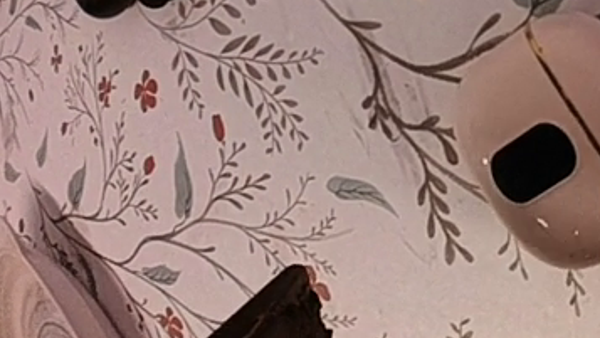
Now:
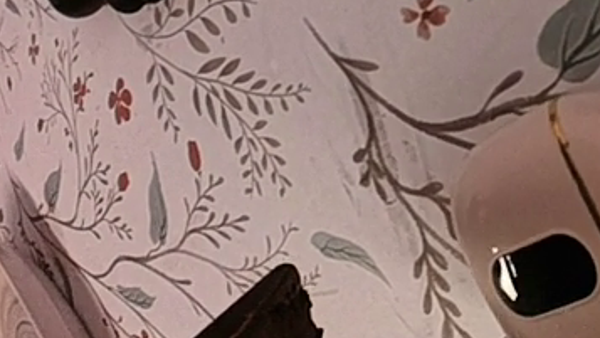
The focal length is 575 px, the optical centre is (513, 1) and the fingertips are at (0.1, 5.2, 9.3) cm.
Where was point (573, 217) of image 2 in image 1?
[552, 109]
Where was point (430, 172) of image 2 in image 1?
[429, 108]
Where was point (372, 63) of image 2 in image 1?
[376, 22]
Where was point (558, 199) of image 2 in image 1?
[538, 96]
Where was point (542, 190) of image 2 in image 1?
[524, 92]
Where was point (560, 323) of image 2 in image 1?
[548, 204]
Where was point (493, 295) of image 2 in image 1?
[490, 188]
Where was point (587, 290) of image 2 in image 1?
[569, 169]
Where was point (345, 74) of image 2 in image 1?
[353, 35]
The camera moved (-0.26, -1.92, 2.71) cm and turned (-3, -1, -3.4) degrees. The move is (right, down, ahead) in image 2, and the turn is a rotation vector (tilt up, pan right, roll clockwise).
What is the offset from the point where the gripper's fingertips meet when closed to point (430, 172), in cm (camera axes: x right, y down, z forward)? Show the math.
In image 1: (429, 108)
Lens distortion: small
Without the rotation = (429, 108) rotated by (3, 1, 3.4) degrees = (435, 72)
Disparity in y = 72 − 172 = -100 px
Pixels from centre = 72 − 1 = 71 px
Depth = (focal length × move down − pixels from centre × move ahead) ÷ disparity = (575 × (-1.92) − 71 × 2.71) ÷ (-100) = (-1104 − 192.41) ÷ (-100) = -1296.41 ÷ (-100) = 13.0 cm
Right of the camera ≈ -1.9 cm
Down from the camera ≈ 4.0 cm
Offset = (right, down, depth) − fingertips = (-1.9, 4.0, 13.0) − (0.1, 5.2, 9.3) = (-2.0, -1.2, 3.7) cm
If I closed now, would that point be between the fingertips? no
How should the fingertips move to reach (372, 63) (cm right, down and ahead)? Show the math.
In image 1: (376, 22)
Lens distortion: small
Without the rotation = (376, 22) rotated by (3, 1, 3.4) degrees = (386, -16)
Disparity in y = -16 − 63 = -79 px
Pixels from centre = -16 − 1 = -17 px
Depth = (focal length × move down − pixels from centre × move ahead) ÷ disparity = (575 × (-1.92) − (-17) × 2.71) ÷ (-79) = (-1104 − (-46.07)) ÷ (-79) = -1057.93 ÷ (-79) = 13.4 cm
Right of the camera = (x − centre x) × depth ÷ focal length = (372 − 513) × 13.4 ÷ 575 = -3.3 cm
Down from the camera = (y − centre y) × depth ÷ focal length = (63 − 1) × 13.4 ÷ 575 = 1.4 cm
Offset = (right, down, depth) − fingertips = (-3.3, 1.4, 13.4) − (0.1, 5.2, 9.3) = (-3.4, -3.8, 4.1) cm
If I closed now, would that point be between the fingertips? no
